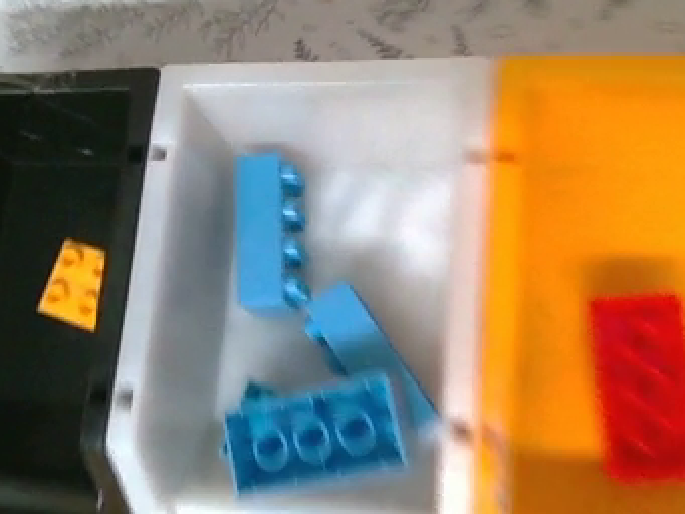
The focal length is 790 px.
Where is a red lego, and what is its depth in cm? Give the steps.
Pixel: (645, 386)
Edges: (633, 296), (659, 479)
Size in the image = √((659 - 633)² + (479 - 296)²) = 185 px
Physical size ≈ 6.4 cm
Distance = focal length · physical size / size in the image = 790 · 6.4 / 185 = 27.3 cm
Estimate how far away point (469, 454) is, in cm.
23.5
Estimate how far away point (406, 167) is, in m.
0.338
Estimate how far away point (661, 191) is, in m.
0.301
